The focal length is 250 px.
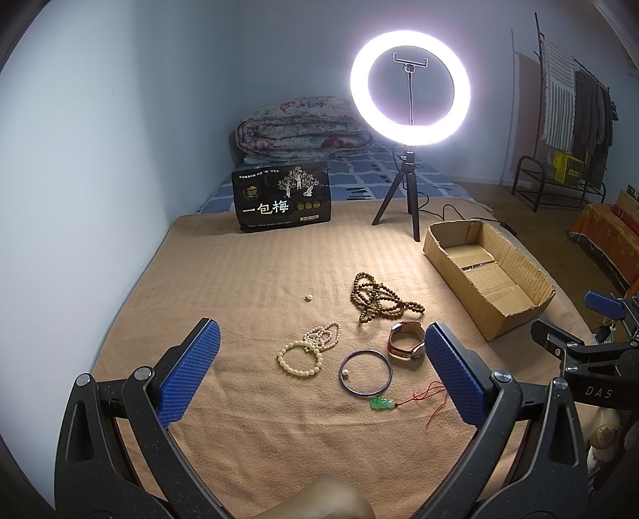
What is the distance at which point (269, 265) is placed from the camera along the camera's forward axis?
49.0 centimetres

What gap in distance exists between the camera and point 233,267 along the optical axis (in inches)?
19.24

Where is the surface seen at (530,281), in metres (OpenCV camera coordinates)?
(0.405, 0.056, 0.342)

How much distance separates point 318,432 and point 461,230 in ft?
1.586

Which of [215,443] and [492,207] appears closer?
[215,443]

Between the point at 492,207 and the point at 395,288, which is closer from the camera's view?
the point at 395,288

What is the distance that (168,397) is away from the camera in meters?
0.060

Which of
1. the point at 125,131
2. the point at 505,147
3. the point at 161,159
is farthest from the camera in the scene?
the point at 505,147

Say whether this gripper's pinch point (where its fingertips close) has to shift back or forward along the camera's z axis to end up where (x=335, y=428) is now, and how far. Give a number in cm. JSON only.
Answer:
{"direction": "forward", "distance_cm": 10.2}

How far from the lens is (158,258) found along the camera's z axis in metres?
0.525

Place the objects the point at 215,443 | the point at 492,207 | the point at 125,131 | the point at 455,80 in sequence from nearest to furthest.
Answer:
1. the point at 215,443
2. the point at 455,80
3. the point at 125,131
4. the point at 492,207

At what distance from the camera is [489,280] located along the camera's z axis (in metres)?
0.402

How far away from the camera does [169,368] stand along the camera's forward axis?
0.224 feet

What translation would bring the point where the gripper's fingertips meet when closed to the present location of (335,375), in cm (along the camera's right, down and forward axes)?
(2.0, 12.7, 16.4)

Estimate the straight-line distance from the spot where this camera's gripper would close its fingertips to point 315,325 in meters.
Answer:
0.248

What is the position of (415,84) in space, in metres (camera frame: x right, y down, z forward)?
(0.197, -0.347, 0.393)

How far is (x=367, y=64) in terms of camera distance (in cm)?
38.0

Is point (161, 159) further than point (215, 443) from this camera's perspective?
Yes

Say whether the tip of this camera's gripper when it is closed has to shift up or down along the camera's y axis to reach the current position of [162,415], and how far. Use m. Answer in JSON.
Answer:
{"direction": "down", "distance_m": 0.019}

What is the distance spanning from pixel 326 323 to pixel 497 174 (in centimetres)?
226.4

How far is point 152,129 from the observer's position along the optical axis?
0.502 meters

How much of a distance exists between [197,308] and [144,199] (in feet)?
1.141

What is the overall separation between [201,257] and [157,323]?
0.651 feet

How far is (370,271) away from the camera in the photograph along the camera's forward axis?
0.461 metres

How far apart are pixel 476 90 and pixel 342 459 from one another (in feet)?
7.368

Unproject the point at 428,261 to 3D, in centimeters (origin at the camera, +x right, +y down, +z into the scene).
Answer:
(22.3, 2.0, 47.3)

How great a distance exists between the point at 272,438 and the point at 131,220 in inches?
21.32
